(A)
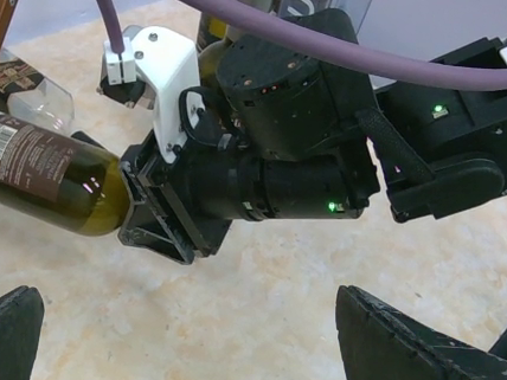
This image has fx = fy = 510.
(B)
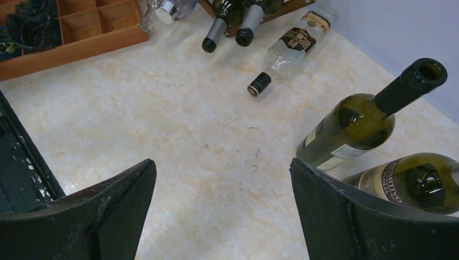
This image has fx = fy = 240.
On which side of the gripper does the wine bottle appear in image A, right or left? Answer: left
